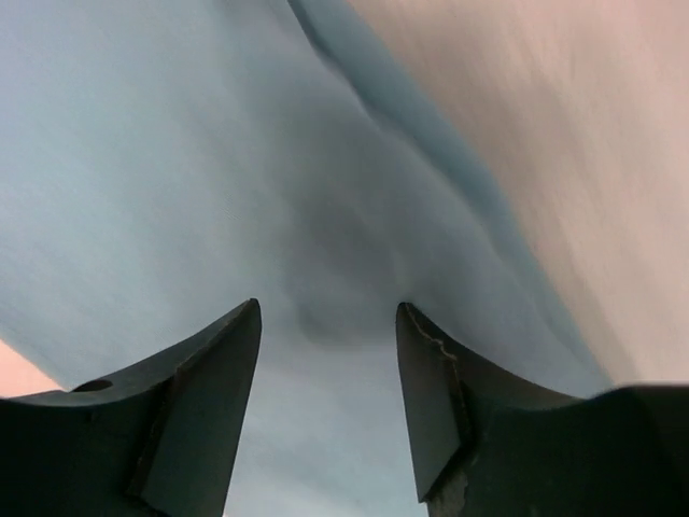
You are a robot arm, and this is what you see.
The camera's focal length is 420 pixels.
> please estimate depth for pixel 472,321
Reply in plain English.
The depth of pixel 472,321 is 18.1 centimetres.
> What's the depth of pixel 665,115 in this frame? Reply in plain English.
The camera is separated from pixel 665,115 by 13.0 centimetres.
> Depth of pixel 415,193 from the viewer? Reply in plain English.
Along the camera's viewing axis, pixel 415,193 is 16.0 centimetres out.
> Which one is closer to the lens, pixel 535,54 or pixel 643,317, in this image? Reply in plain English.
Between pixel 535,54 and pixel 643,317, the one more in the foreground is pixel 535,54.
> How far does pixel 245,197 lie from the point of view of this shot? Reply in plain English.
As far as I can tell, pixel 245,197 is 17.6 centimetres from the camera.
